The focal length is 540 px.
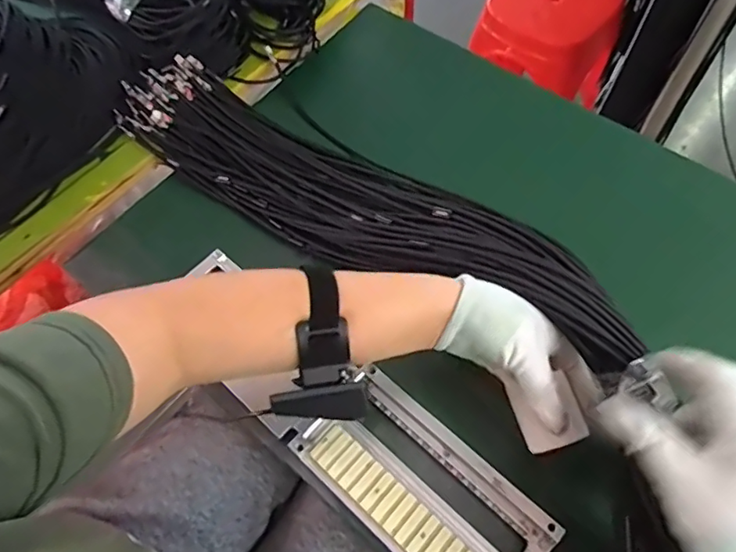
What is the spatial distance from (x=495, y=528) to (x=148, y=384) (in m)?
0.28

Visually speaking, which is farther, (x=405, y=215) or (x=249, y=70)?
(x=249, y=70)

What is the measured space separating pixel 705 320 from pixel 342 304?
46.7 centimetres

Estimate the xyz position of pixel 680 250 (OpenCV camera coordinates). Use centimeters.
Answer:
(36.2, -2.9, 62.4)

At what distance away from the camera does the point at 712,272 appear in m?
0.61

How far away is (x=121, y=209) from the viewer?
0.58 metres

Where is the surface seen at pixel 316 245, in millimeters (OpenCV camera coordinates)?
(-51, -30, 535)

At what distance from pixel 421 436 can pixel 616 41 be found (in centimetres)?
108.0

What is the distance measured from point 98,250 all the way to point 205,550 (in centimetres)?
31.5

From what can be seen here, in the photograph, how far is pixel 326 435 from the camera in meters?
0.46

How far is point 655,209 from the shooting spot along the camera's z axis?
631mm

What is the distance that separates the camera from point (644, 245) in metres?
0.64

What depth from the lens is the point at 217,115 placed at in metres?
0.60

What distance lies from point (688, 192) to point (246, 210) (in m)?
0.49

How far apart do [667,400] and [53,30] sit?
647mm

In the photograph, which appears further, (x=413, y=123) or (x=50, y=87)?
(x=413, y=123)

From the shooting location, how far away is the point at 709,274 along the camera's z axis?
2.007 ft

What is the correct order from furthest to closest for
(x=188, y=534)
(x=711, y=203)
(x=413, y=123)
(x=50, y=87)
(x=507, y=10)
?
(x=507, y=10) → (x=413, y=123) → (x=711, y=203) → (x=50, y=87) → (x=188, y=534)

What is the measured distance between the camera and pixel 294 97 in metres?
0.71

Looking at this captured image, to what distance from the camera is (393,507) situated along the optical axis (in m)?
0.43

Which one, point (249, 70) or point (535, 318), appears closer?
point (535, 318)

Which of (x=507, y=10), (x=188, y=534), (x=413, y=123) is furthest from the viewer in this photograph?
(x=507, y=10)

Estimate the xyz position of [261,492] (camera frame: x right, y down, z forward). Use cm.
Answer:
(-10.0, 20.4, 50.9)
